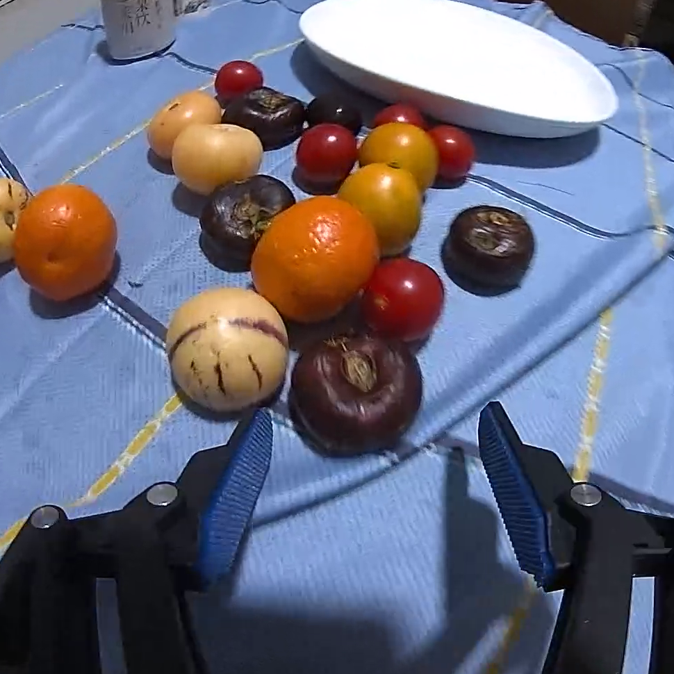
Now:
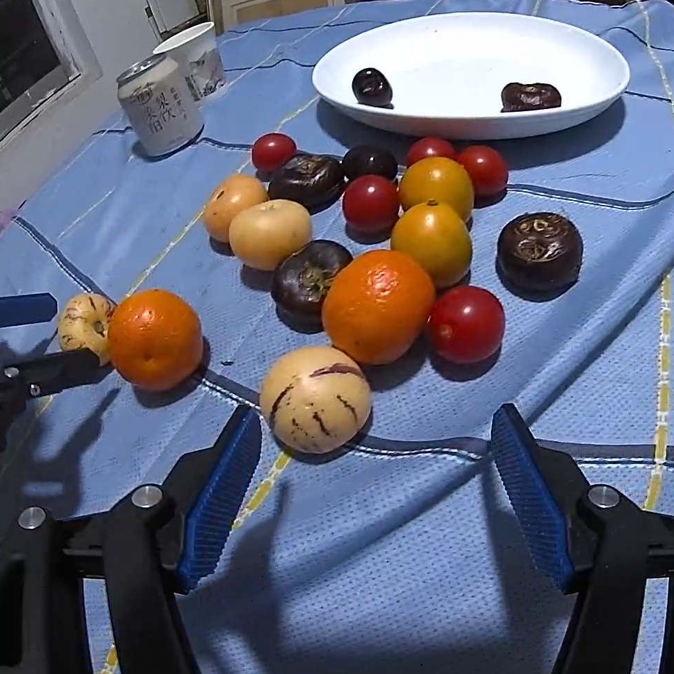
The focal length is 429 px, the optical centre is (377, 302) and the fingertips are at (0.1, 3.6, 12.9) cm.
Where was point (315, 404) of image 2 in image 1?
[221, 354]
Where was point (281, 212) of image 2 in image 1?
[234, 135]
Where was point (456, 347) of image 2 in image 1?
[388, 320]
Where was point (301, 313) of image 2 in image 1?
[225, 246]
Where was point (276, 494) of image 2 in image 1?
[160, 440]
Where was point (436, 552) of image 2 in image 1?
[356, 542]
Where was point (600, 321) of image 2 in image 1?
[543, 333]
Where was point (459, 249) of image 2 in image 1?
[410, 220]
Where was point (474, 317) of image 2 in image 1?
[413, 294]
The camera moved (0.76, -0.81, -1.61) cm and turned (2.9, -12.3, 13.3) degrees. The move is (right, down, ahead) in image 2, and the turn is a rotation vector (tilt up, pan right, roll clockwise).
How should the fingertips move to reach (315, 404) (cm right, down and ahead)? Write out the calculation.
Same point in image 1: (221, 354)
Lens distortion: too large to triangulate
Estimated depth ≈ 14.0 cm
Right of the camera = (x - centre x) × depth / focal length = (315 - 377) × 14.0 / 429 = -2.0 cm
Down from the camera = (y - centre y) × depth / focal length = (404 - 302) × 14.0 / 429 = 3.3 cm
Offset = (right, down, depth) - fingertips = (-2.0, 3.3, 14.0) - (0.1, 3.6, 12.9) = (-2.1, -0.3, 1.1) cm
Between the fingers? maybe
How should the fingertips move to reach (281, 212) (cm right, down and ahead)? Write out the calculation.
Same point in image 1: (234, 135)
Lens distortion: too large to triangulate
Estimated depth ≈ 20.6 cm
Right of the camera ≈ -4.8 cm
Down from the camera ≈ -4.4 cm
Offset = (right, down, depth) - fingertips = (-4.8, -4.4, 20.6) - (0.1, 3.6, 12.9) = (-4.9, -8.0, 7.7) cm
Between the fingers? no
